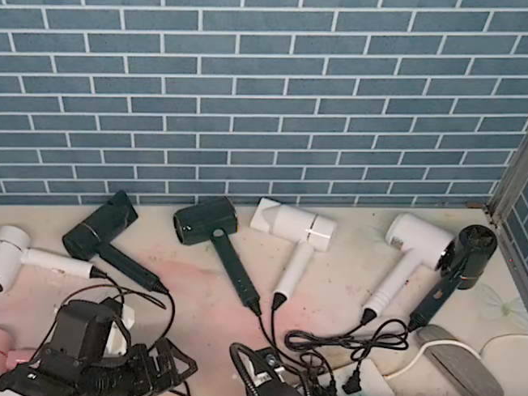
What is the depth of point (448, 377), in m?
0.976
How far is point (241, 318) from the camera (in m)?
1.066
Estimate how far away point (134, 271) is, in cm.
109.8
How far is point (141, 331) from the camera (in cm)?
102.9
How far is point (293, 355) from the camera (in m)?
1.004
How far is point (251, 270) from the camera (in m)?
1.123
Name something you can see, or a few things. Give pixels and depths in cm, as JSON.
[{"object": "dark green dryer right corner", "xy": [462, 262], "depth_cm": 106.8}, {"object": "dark green dryer angled nozzle", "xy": [93, 237], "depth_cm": 111.4}]
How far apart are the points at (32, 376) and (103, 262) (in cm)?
49.9
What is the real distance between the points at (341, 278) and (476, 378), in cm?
28.8
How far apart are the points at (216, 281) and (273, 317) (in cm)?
13.0
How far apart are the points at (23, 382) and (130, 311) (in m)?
0.235
